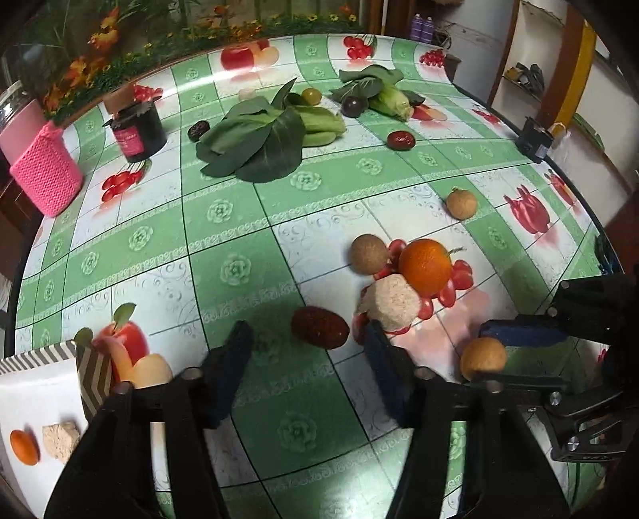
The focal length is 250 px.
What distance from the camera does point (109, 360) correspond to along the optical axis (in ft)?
0.351

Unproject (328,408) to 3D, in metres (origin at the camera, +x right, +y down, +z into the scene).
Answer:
(0.010, 0.072, 0.105)

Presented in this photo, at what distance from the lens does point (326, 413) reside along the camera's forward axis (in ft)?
0.339

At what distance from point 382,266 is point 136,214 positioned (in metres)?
0.196

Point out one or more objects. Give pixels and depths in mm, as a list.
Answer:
- red date (318,326): 112 mm

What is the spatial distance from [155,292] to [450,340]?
18.3 cm

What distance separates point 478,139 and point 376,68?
171mm

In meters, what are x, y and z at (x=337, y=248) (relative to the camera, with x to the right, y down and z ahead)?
(0.018, -0.008, 0.151)

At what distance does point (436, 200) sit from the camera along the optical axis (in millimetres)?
176

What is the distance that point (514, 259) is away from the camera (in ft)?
0.487

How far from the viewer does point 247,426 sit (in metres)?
0.099

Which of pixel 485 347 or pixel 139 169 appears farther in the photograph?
pixel 139 169

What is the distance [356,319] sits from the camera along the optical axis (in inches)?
5.06

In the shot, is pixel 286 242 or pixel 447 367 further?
pixel 286 242

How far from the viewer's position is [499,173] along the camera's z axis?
0.685ft

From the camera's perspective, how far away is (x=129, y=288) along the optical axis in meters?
0.136

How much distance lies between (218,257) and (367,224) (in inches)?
3.92

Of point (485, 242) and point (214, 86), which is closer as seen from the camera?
point (485, 242)
